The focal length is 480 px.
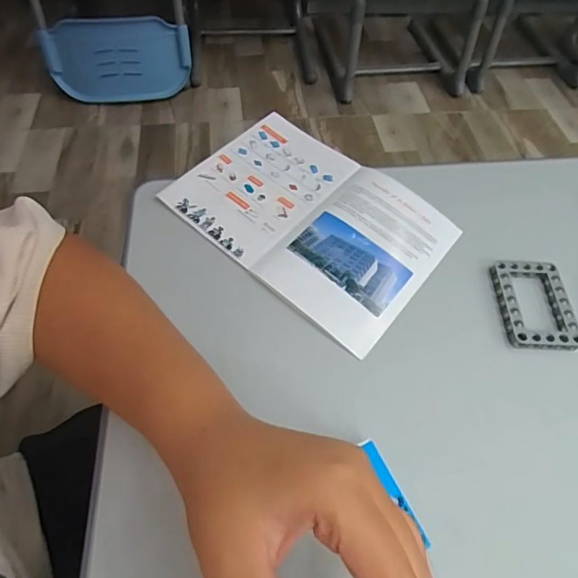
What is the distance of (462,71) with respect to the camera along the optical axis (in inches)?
52.42

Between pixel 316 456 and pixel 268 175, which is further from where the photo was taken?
pixel 268 175

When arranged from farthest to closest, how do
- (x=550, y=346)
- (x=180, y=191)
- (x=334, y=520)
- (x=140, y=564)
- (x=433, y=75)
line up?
(x=433, y=75) > (x=180, y=191) > (x=550, y=346) > (x=140, y=564) > (x=334, y=520)

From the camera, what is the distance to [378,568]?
0.610ft

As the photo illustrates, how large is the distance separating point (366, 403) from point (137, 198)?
25.3 centimetres

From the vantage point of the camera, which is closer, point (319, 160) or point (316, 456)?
point (316, 456)

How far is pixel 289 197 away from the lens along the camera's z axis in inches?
16.24

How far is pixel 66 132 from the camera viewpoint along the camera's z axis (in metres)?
1.26

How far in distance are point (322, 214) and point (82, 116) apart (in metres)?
1.17

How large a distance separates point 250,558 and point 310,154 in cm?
33.4

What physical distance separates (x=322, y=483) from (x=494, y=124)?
144.8cm

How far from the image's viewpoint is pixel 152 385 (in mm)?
257

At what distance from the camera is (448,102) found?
54.55 inches

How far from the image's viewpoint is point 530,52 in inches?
56.73

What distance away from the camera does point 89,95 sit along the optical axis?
4.373 feet

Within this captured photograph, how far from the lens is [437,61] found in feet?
4.70

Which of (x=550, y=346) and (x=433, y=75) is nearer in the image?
(x=550, y=346)

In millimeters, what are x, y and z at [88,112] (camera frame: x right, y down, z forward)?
(-579, -512, 1327)

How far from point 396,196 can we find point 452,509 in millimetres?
233

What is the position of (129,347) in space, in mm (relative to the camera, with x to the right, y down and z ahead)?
(-89, 30, 276)

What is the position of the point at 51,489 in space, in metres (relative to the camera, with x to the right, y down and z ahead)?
(-0.209, 0.171, 0.459)

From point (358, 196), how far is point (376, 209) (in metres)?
0.02

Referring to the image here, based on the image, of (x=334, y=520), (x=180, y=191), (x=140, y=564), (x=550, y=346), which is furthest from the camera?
(x=180, y=191)
